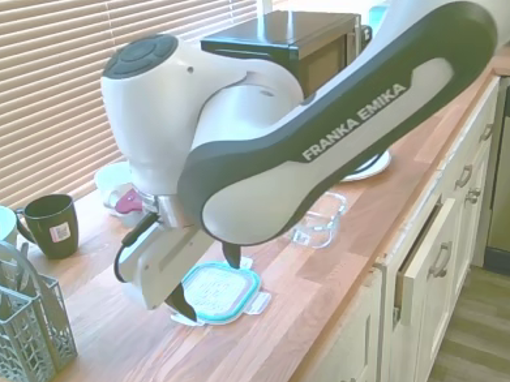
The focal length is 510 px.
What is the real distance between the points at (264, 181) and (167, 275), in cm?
23.0
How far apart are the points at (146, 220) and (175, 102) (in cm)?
14.1
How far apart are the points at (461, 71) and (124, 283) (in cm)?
38.6
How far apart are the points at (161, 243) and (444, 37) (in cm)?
33.6
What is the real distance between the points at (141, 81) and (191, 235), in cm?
20.6
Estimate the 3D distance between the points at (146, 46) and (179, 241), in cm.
21.2
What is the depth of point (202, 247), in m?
0.589
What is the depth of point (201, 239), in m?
0.581
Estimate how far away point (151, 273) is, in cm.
52.3
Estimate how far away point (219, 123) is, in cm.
41.0
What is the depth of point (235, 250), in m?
0.673
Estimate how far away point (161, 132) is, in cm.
44.5
